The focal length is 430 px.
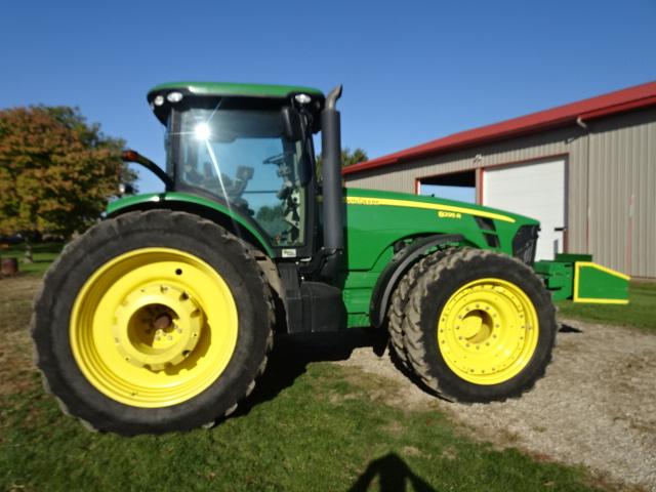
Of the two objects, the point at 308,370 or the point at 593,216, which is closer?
the point at 308,370

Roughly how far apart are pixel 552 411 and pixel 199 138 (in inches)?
125

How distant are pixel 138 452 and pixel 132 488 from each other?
0.32m

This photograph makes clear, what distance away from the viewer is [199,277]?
279cm

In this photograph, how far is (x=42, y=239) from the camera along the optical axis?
42719mm

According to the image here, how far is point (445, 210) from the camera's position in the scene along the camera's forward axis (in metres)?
3.79

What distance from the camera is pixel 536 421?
2.79m

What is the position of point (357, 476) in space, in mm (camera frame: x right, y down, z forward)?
(147, 1160, 2152)

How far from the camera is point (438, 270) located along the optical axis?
311cm

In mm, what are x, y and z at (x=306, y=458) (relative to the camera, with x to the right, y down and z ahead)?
(-113, 1140, 2289)

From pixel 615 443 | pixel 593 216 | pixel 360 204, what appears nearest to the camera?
pixel 615 443

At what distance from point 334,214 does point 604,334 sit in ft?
13.4

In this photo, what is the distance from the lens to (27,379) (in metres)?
3.51

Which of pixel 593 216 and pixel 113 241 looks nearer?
pixel 113 241

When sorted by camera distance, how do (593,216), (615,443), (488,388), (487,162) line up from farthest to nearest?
(487,162)
(593,216)
(488,388)
(615,443)

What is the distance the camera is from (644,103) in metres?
9.75

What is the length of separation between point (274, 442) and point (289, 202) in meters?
1.69

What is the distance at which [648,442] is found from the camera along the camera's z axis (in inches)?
100

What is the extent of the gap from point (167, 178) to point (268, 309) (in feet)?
4.29

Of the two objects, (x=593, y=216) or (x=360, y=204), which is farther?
(x=593, y=216)

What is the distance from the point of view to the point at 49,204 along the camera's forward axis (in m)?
19.6

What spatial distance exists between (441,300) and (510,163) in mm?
11122

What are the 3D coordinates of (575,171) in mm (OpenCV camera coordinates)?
(6492, -1949, 11203)
